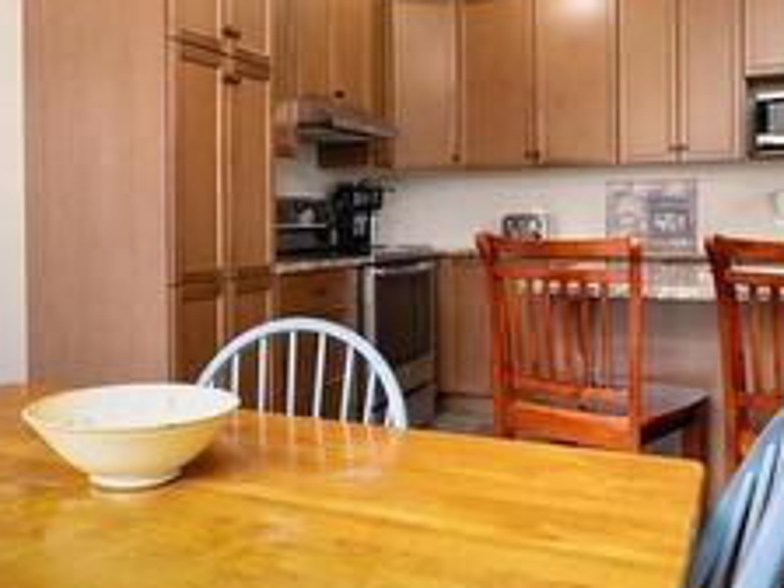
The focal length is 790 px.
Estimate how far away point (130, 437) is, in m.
0.99
